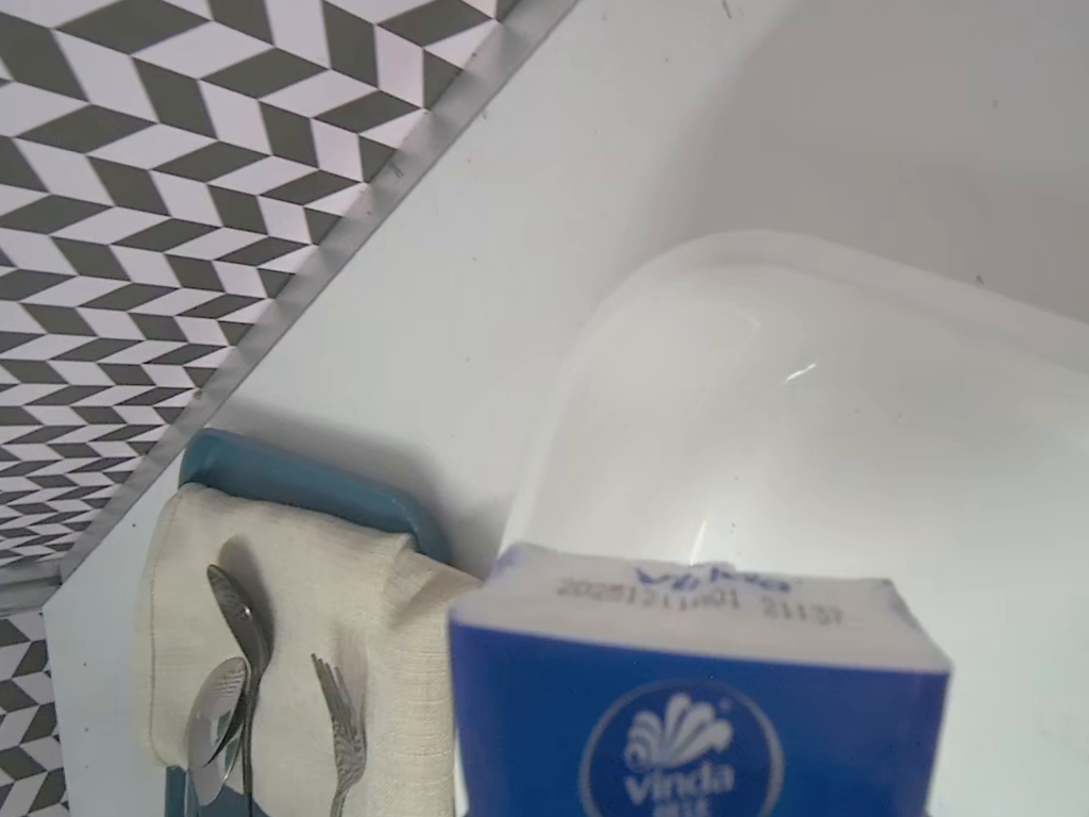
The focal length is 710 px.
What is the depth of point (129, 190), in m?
0.287
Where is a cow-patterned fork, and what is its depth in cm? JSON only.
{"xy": [347, 719], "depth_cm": 26.9}
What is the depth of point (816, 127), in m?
0.185
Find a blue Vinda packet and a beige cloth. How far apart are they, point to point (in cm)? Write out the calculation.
Blue Vinda packet: at (693, 715), depth: about 6.1 cm
Beige cloth: at (361, 600), depth: about 26.3 cm
Difference across the image: about 11.3 cm
Depth difference = 26.3 - 6.1 = 20.2 cm
Straight-line distance = sqrt(difference across the image^2 + depth difference^2) = sqrt(11.3^2 + 20.2^2) = 23.1 cm
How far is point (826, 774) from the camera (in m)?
0.061
